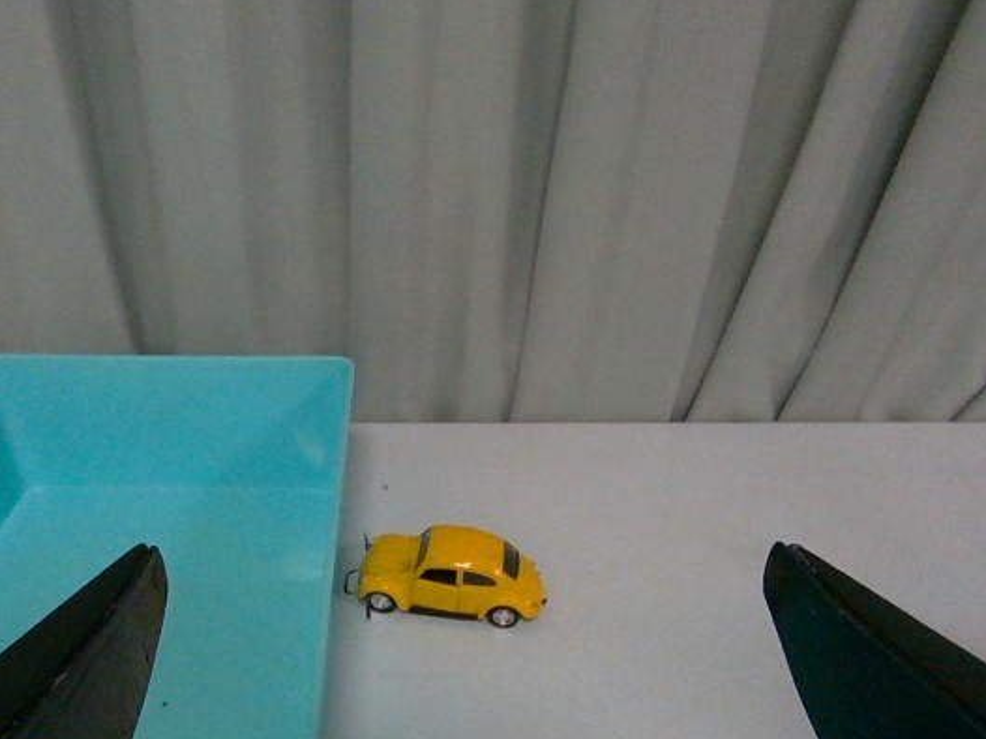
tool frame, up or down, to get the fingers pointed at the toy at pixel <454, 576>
Go down.

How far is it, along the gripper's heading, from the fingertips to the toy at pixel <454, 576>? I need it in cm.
Approximately 23.6 centimetres.

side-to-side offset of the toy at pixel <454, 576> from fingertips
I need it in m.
0.029 metres to the right or so.

